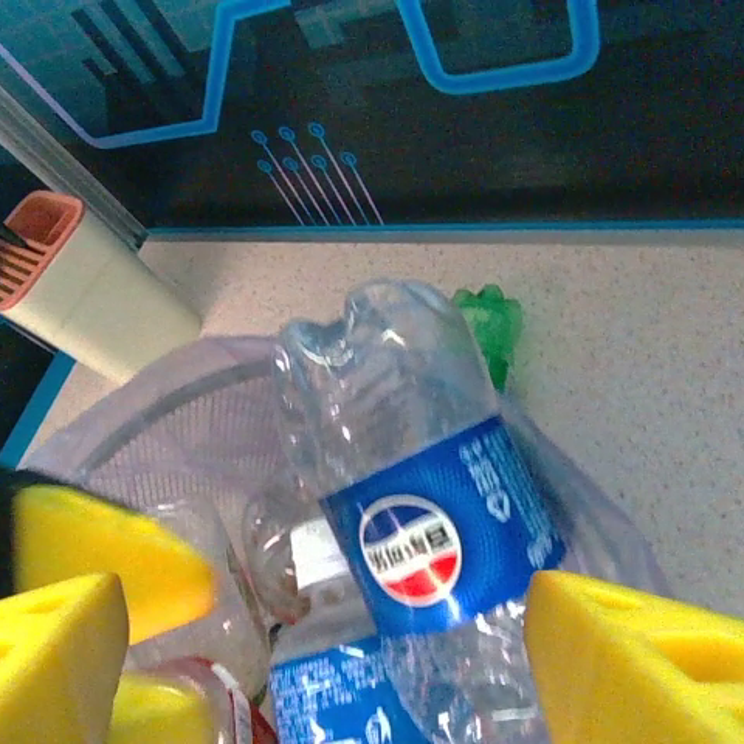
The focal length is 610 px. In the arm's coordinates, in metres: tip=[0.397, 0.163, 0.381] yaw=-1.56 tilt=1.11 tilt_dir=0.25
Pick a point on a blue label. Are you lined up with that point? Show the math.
Blue label: pixel (445, 533)
Where the gripper would land, going straight down: (463, 673)
Gap right in the image ≈ 0.007 m (measured in the arm's xy plane; from this camera angle, the point appears left of the landing spot)
Gap up in the image ≈ 0.026 m
Image right, in the arm's axes = (cos(yaw), sin(yaw)) = (cos(-1.56), sin(-1.56)) = (0.011, -1.000)
Image up, in the arm's axes = (-sin(yaw), cos(yaw)) = (1.000, 0.011)
Move = gap right × image right + gap up × image up = 0.007 × (0.011, -1.000) + 0.026 × (1.000, 0.011) = (0.026, -0.007) m
Goal = tip + move = (0.397, 0.163) + (0.026, -0.007) = (0.423, 0.156) m
Length of the move = √(0.026² + (-0.007)²) = 0.027 m
Lined up (within 0.02 m)? 0.027 ≥ 0.02, so no
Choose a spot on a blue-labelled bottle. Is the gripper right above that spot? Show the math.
Blue-labelled bottle: pixel (442, 476)
Where the gripper would land, going straight down: (463, 673)
Gap right in the image ≈ 0.009 m (measured in the arm's xy plane; from this camera angle, the point appears left of the landing spot)
Gap up in the image ≈ 0.038 m
Image right, in the arm's axes = (cos(yaw), sin(yaw)) = (cos(-1.56), sin(-1.56)) = (0.011, -1.000)
Image up, in the arm's axes = (-sin(yaw), cos(yaw)) = (1.000, 0.011)
Move = gap right × image right + gap up × image up = 0.009 × (0.011, -1.000) + 0.038 × (1.000, 0.011) = (0.038, -0.009) m
Goal = tip + move = (0.397, 0.163) + (0.038, -0.009) = (0.435, 0.154) m
Length of the move = √(0.038² + (-0.009)²) = 0.039 m
Lined up (within 0.02 m)? 0.039 ≥ 0.02, so no
